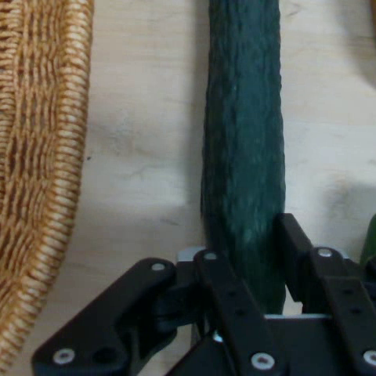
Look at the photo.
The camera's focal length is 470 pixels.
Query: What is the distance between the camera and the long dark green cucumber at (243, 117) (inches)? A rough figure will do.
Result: Roughly 8 inches.
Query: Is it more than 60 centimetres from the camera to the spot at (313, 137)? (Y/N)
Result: N
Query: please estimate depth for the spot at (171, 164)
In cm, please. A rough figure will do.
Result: I'd estimate 22 centimetres.
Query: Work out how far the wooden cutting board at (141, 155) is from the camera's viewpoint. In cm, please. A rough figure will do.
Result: Approximately 22 centimetres.
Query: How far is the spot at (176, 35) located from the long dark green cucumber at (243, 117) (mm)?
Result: ~65 millimetres
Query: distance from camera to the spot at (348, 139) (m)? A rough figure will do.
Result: It's 0.22 metres away.
